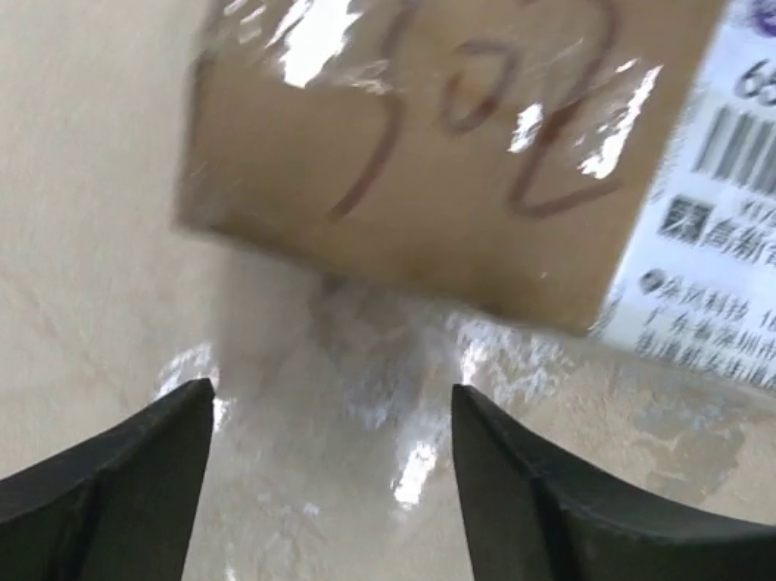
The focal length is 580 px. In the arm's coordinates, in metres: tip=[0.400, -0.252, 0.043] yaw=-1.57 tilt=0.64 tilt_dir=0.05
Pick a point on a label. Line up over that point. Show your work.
Label: pixel (716, 291)
Going straight down, the gripper lands at: (336, 363)
Gap right in the picture ≈ 0.069 m
Gap up in the picture ≈ 0.036 m
Picture right, in the arm's axes = (cos(yaw), sin(yaw)) = (cos(-1.57), sin(-1.57)) = (0.001, -1.000)
Picture up, in the arm's axes = (-sin(yaw), cos(yaw)) = (1.000, 0.001)
Move = gap right × picture right + gap up × picture up = 0.069 × (0.001, -1.000) + 0.036 × (1.000, 0.001) = (0.036, -0.069) m
New position = tip + move = (0.400, -0.252) + (0.036, -0.069) = (0.436, -0.321) m
Length of the move = √(0.036² + (-0.069)²) = 0.078 m
Lined up to begin with (within 0.02 m)? 0.078 ≥ 0.02, so no
